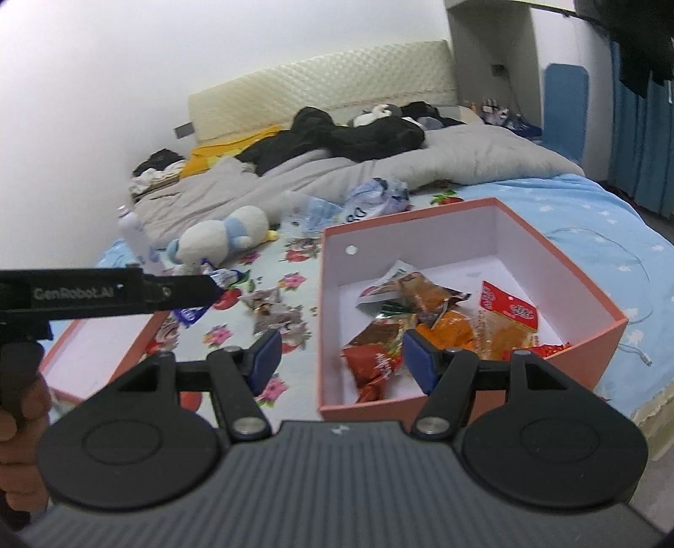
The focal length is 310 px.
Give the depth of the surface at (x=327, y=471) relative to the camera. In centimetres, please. The depth is 4.4 centimetres.
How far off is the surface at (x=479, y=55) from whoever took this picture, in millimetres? Maybe 1639 millimetres.
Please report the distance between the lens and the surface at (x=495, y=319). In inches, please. Its depth is about 14.4 inches.
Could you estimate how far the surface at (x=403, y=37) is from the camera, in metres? Depth: 1.663 metres.
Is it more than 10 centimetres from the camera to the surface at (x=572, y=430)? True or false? False
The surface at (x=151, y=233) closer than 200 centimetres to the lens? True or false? True
